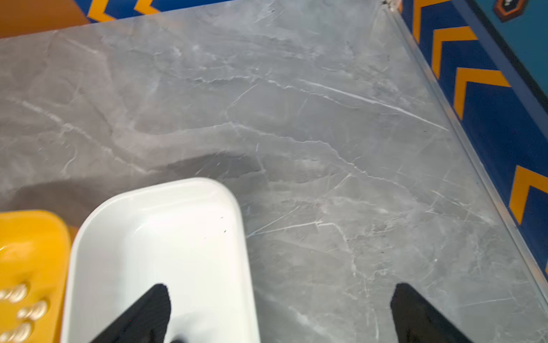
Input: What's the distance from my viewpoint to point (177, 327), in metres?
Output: 0.276 meters
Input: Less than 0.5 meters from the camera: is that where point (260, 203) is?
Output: yep
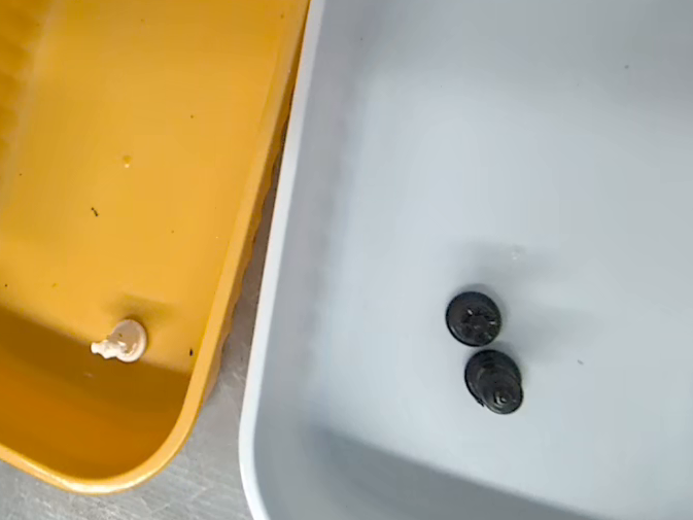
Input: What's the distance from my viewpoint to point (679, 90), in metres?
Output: 0.298 meters
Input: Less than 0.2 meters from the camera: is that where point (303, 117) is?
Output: nope
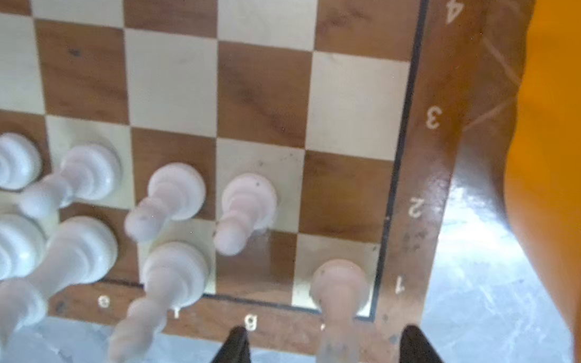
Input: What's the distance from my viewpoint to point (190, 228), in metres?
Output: 0.117 meters
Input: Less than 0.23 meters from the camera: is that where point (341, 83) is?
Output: yep
